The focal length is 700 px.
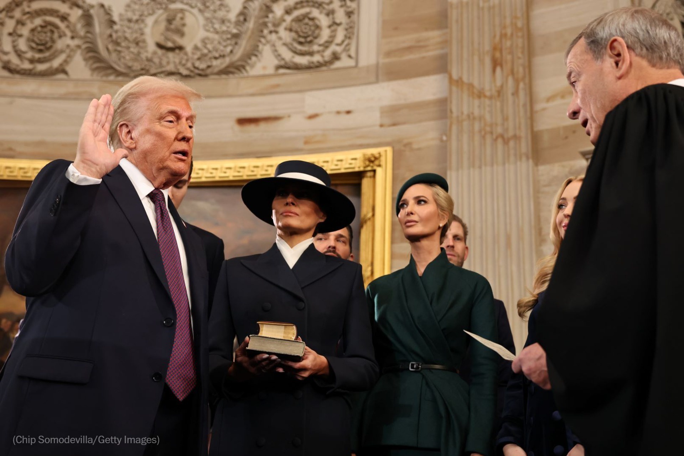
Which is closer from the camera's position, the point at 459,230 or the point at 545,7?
the point at 459,230

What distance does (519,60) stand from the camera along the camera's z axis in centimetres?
618

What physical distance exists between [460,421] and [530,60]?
4125 millimetres

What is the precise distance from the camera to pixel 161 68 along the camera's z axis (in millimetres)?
7469

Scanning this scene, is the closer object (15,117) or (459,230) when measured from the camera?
(459,230)

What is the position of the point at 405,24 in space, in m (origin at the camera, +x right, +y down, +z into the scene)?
(0.63, -2.02, 6.93)

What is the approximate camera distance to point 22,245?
2.06 m

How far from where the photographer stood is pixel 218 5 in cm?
756

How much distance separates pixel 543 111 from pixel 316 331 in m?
3.94

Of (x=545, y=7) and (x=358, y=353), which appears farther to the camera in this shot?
(x=545, y=7)

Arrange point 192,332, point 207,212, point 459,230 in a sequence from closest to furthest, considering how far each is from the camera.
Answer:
point 192,332, point 459,230, point 207,212

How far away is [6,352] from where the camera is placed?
21.2 feet

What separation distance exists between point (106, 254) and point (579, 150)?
14.8 feet

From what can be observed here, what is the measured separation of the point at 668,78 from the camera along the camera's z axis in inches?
80.3

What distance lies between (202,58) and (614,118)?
246 inches

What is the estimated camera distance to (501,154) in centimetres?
601

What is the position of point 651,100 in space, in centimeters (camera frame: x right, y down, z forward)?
(81, -33, 183)

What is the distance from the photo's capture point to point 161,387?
2.18 meters

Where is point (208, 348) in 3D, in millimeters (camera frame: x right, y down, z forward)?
(-480, 434, 2510)

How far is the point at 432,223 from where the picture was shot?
3.61 m

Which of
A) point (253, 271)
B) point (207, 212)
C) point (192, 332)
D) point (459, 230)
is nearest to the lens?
point (192, 332)

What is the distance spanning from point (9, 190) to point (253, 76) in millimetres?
2695

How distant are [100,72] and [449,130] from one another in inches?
152
